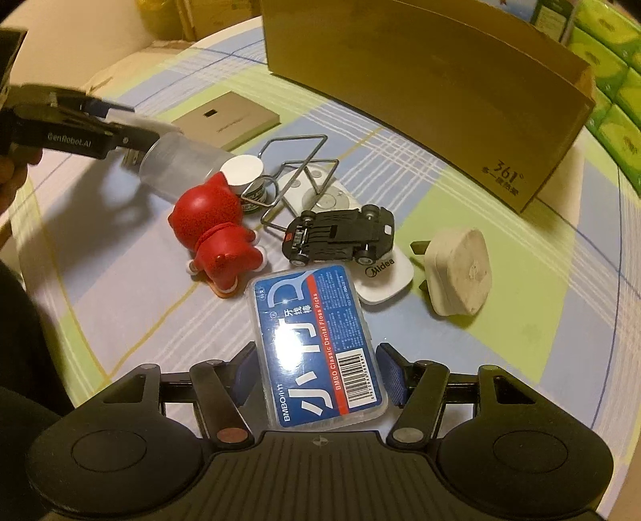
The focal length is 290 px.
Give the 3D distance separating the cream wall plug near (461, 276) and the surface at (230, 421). roughly 13 cm
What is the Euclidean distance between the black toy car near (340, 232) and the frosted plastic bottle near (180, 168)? Roughly 13 cm.
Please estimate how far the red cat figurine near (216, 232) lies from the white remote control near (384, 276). I get 10 cm.
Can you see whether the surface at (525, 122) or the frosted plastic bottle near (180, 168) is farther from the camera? The farther one is the frosted plastic bottle near (180, 168).
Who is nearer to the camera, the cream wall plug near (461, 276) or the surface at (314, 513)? The surface at (314, 513) is in front.
